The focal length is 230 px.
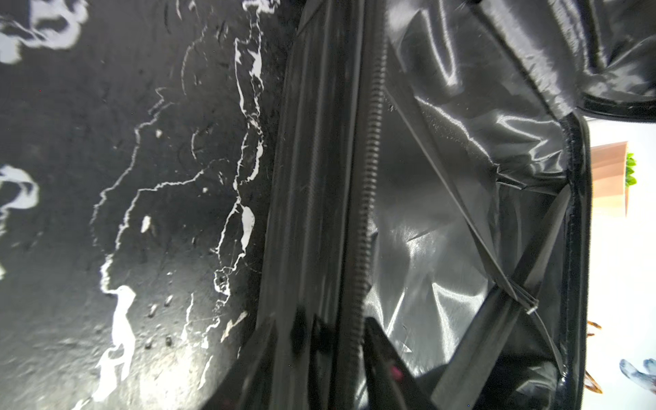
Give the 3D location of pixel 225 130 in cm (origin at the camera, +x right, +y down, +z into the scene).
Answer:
(-5.9, -4.0, 14.1)

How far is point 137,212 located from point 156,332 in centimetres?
6.2

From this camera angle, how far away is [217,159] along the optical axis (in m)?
0.14

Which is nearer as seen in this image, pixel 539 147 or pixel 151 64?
pixel 151 64

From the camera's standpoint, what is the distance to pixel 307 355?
0.286 feet

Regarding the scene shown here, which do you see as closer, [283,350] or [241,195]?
[283,350]

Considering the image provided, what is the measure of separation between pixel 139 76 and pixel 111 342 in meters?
0.13

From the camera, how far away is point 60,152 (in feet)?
0.34

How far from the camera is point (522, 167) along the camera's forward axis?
249mm

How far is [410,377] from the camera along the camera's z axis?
0.206 feet

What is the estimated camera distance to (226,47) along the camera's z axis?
13.9cm

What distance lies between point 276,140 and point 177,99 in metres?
0.06

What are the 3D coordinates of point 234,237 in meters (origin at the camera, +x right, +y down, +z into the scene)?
(-0.056, 0.022, 0.146)

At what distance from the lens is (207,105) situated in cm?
13.5

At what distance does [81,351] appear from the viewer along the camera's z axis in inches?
4.28

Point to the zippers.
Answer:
(365, 213)

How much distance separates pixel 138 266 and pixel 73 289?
0.03 meters

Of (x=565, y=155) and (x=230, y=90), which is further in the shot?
(x=565, y=155)
